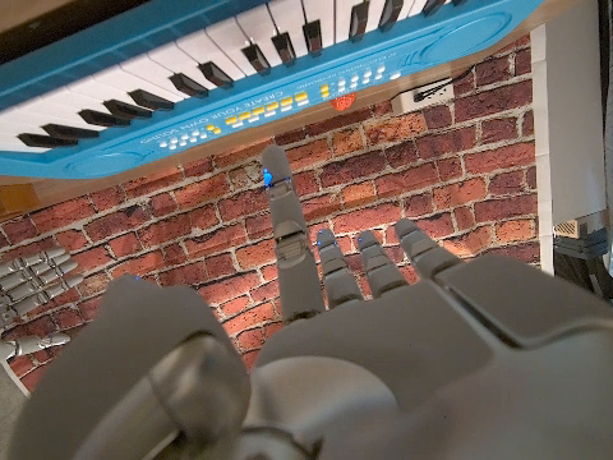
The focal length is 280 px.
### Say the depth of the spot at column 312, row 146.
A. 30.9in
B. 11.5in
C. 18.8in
A.

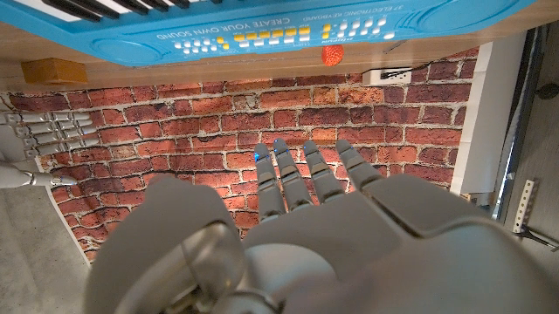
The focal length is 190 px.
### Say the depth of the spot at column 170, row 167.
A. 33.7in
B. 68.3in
A.

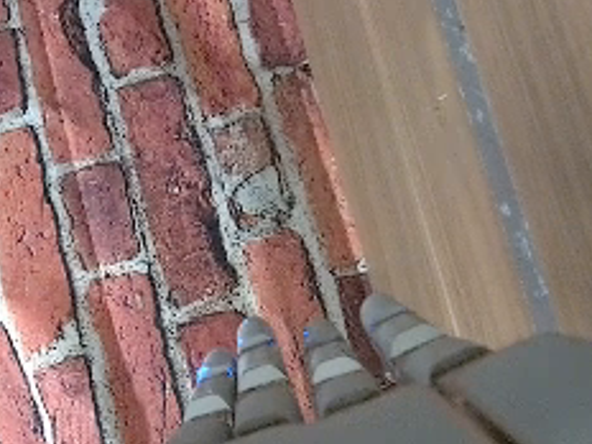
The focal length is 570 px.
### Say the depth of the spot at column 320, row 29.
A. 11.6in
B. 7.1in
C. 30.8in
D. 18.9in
D.

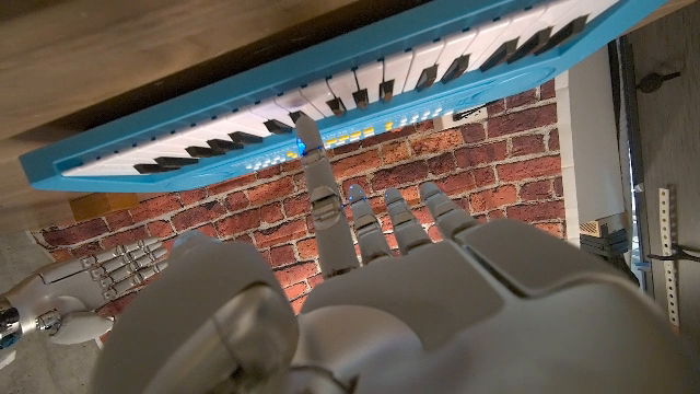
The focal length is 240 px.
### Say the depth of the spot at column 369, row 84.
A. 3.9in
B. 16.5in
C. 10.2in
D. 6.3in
D.

